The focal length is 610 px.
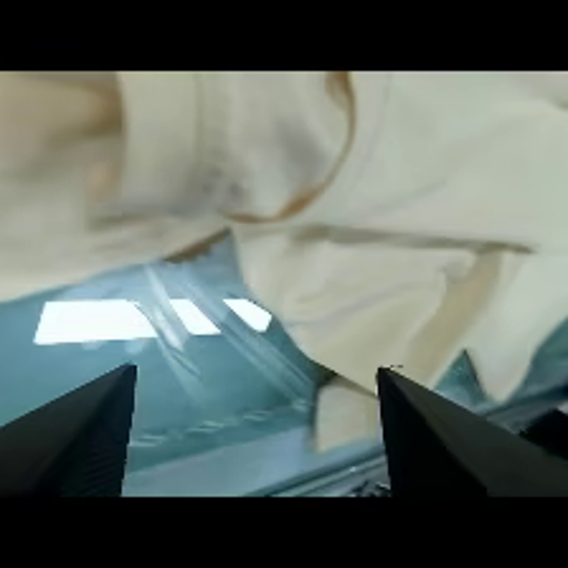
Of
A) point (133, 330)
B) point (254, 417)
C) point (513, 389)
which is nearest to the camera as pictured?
point (133, 330)

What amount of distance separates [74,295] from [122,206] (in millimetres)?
37

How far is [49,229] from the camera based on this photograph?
19.7 cm

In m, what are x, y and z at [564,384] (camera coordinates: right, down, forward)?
(0.323, 0.098, 0.658)

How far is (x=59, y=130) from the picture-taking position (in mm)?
185

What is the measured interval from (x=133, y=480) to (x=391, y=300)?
0.169 meters

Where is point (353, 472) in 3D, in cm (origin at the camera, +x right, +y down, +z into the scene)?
(6.2, 12.5, 42.5)

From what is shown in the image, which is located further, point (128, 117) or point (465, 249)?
point (465, 249)

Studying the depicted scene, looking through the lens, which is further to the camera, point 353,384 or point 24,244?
point 353,384

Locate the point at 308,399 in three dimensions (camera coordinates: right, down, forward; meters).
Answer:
(0.025, 0.060, 0.347)

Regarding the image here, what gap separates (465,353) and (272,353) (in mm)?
201

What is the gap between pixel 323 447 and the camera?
380 millimetres

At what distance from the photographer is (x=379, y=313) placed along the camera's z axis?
34.5cm

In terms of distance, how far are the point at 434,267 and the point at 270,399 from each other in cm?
12.5

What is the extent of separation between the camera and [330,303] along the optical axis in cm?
31.0

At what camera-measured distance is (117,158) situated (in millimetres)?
199

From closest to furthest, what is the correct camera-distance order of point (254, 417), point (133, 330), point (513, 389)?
point (133, 330), point (254, 417), point (513, 389)

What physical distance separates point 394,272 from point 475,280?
0.088 m

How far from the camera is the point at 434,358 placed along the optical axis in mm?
392

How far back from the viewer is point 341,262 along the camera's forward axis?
0.980 ft

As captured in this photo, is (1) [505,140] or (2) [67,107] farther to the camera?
(1) [505,140]

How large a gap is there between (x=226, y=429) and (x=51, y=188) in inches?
6.53

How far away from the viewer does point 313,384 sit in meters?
0.342
